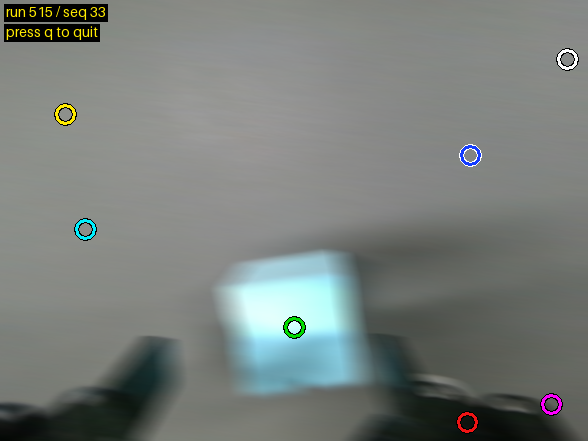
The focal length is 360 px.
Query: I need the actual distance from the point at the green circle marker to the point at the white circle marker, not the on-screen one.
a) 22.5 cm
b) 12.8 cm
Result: a
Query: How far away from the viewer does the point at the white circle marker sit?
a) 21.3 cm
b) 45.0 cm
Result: a
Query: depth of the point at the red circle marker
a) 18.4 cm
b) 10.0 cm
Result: b
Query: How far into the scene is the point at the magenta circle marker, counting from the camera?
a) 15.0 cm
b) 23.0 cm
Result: b
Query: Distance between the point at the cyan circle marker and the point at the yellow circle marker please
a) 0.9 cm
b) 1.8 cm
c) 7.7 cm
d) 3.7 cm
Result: c
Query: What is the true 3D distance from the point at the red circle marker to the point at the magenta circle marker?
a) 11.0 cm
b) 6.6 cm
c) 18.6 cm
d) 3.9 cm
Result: c
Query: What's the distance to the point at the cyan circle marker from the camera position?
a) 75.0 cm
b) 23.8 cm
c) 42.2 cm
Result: b
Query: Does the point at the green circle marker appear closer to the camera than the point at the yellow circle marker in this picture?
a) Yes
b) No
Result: a
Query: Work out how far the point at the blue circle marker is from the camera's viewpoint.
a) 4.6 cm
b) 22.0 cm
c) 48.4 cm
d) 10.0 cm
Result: b
